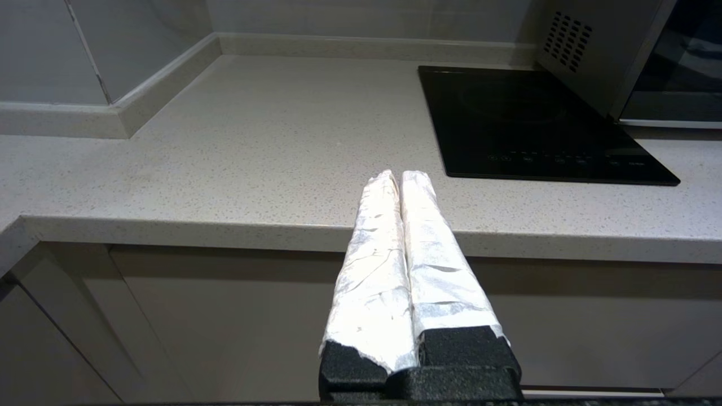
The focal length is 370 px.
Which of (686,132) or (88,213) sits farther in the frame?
(686,132)

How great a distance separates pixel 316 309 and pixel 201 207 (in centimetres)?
21.6

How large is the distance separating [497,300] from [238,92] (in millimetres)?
577

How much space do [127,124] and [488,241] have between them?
1.737 feet

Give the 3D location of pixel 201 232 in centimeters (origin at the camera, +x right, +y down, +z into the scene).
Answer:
(-18.2, 2.7, 41.8)

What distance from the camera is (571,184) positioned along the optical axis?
0.482m

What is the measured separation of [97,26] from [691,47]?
2.626 ft

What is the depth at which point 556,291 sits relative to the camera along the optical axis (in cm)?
50.2

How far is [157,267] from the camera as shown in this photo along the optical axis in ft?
1.617

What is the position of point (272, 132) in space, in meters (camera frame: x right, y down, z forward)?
(-0.139, -0.118, 0.571)

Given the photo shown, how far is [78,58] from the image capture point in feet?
1.583

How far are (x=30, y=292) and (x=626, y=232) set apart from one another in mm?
752

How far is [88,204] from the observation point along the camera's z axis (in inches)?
16.88

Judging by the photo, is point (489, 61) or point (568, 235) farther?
point (489, 61)

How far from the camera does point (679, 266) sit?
0.462 meters

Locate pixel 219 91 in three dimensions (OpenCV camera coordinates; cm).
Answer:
(-26.9, -22.3, 69.5)

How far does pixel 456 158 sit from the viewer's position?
1.691 feet

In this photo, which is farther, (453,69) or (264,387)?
(453,69)

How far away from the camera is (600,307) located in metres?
0.521

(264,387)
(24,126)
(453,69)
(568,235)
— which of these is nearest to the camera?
(568,235)

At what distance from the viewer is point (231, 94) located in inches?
26.84

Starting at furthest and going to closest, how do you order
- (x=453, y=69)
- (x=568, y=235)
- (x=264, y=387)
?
(x=453, y=69), (x=264, y=387), (x=568, y=235)

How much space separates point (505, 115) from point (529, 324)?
34.4 cm
